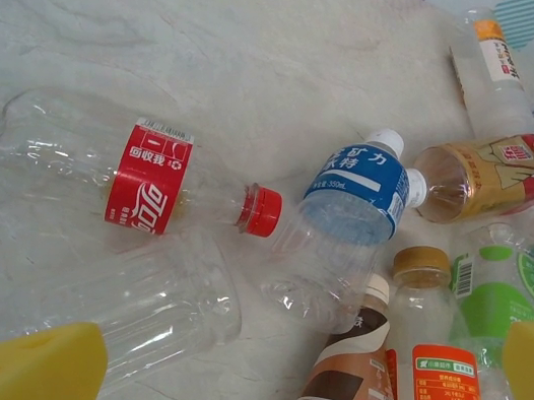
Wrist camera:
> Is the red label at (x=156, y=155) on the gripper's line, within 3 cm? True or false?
false
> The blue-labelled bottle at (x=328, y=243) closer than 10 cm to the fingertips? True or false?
false
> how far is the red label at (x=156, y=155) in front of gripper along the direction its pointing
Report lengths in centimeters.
12.3 cm
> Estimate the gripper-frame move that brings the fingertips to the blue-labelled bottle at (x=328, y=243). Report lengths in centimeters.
right 1.6 cm / down 6.0 cm / forward 13.4 cm
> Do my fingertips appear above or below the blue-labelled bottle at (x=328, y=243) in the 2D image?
below
